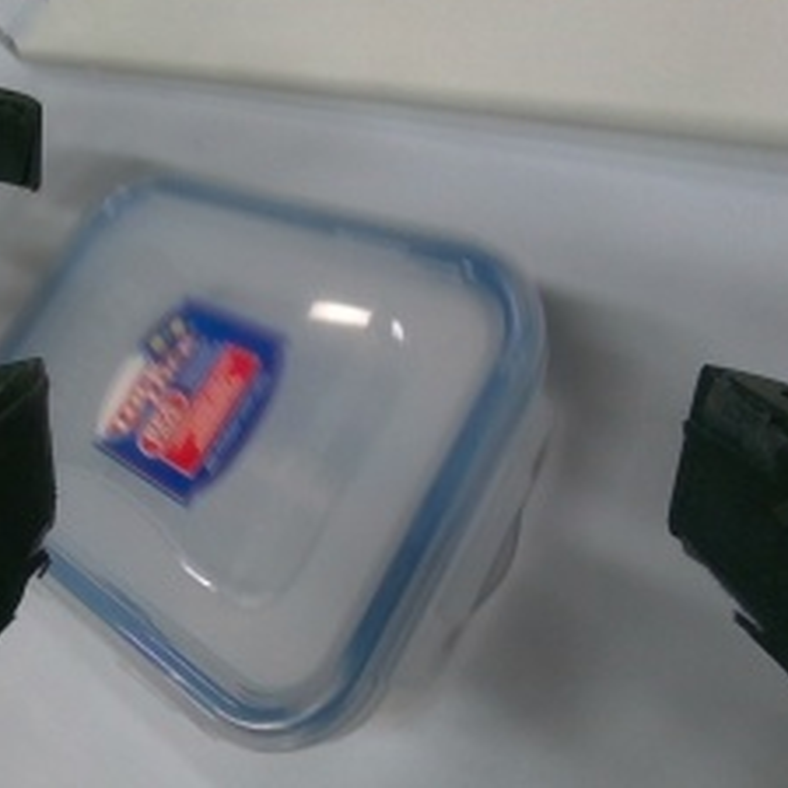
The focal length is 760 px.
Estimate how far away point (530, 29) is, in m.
0.197
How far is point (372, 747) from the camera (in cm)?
15.4
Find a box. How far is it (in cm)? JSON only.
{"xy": [288, 348], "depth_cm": 14.2}
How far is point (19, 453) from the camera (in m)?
0.075
